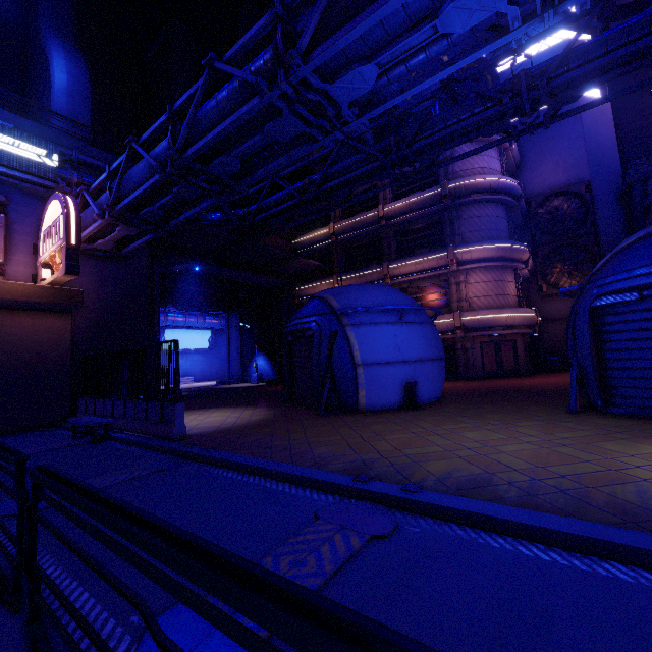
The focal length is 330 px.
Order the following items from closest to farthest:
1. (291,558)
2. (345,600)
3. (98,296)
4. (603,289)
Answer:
1. (345,600)
2. (291,558)
3. (603,289)
4. (98,296)

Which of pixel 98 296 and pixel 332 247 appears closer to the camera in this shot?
pixel 98 296

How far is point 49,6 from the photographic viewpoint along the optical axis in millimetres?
21969

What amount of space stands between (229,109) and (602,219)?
29.1m

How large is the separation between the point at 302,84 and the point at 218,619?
9819 millimetres

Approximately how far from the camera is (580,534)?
10.9ft

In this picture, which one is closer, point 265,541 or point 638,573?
point 638,573

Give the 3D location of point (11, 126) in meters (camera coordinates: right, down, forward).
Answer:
(-13.48, -8.54, 13.98)

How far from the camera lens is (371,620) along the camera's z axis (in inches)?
31.7

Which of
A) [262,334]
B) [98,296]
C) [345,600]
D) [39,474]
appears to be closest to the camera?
[39,474]

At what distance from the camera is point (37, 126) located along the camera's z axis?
16.8 m

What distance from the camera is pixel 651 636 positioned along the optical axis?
2.29 m

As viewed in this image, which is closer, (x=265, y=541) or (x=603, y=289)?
(x=265, y=541)

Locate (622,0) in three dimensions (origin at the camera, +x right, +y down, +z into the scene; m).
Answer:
(22.76, -24.95, 24.98)

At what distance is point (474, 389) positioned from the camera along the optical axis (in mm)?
16516

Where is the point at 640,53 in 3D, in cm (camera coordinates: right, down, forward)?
(1033, -895, 1071)

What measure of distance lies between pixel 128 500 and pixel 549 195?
3280 centimetres

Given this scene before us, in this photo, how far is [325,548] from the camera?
11.6ft

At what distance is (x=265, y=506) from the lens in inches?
187

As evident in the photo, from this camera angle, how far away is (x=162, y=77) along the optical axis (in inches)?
1260

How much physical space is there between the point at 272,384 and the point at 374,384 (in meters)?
18.9

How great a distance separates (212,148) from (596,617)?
41.2ft

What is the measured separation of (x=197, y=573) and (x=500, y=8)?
9.42 m
